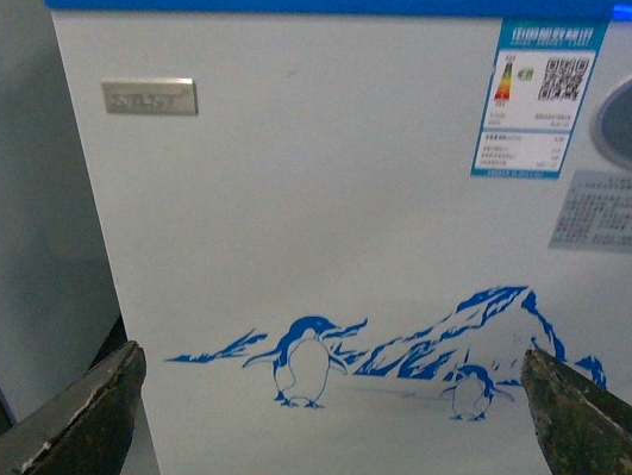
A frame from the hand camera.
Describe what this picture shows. A white appliance front with a blue top edge is decorated with blue polar artwork and carries a metallic badge and an energy label, with gripper fingers at the lower left and right.
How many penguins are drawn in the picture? There are two penguins drawn.
Is the distance from the camera to the penguin graphic at column 310, row 358 smaller than the distance from the camera to the point at column 349, row 120? Answer yes or no. No.
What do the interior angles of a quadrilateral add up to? The interior angles of a quadrilateral add up to 360 degrees.
Is distance camera to the point at column 162, row 264 smaller than 200 millimeters? Answer yes or no. No.
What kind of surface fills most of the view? A smooth white appliance front
The point at column 573, row 410: less than 41 millimeters from camera? Answer yes or no. No.
